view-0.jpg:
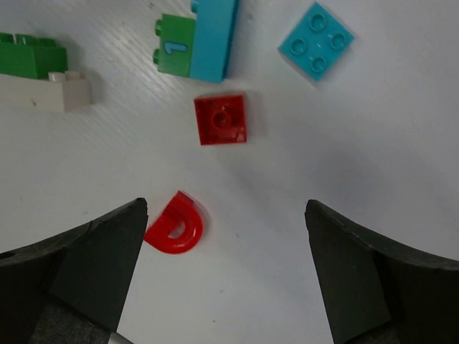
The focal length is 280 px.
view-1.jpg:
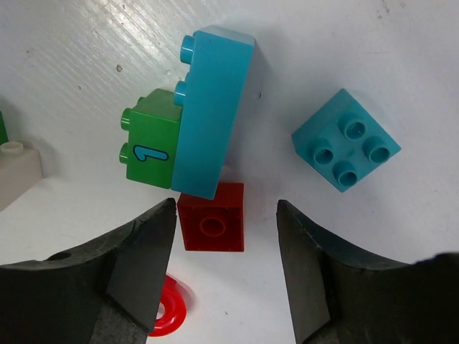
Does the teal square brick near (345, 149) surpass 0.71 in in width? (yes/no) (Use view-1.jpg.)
Yes.
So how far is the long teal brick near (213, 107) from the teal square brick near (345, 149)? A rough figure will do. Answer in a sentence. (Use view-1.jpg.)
It's about 2 in.
